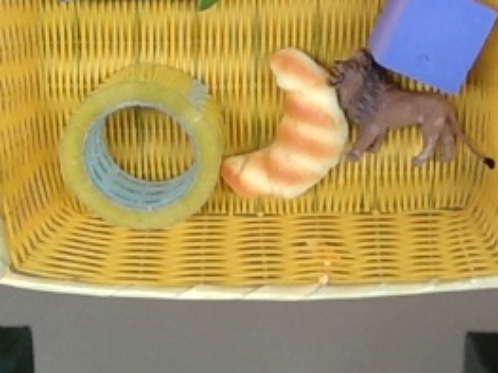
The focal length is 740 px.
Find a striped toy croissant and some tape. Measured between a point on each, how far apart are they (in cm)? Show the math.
Striped toy croissant: at (284, 169), depth ≈ 53.7 cm
Tape: at (129, 201), depth ≈ 53.3 cm
Gap in the image plane ≈ 11.5 cm
Depth gap = 53.7 - 53.3 = 0.4 cm
Distance = √(gap in the image plane² + depth gap²) = √(11.5² + 0.4²) = 11.5 cm
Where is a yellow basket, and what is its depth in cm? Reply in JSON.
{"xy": [389, 226], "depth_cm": 56.6}
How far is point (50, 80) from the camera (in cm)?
55.6
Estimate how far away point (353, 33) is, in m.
0.543
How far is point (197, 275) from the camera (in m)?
0.544
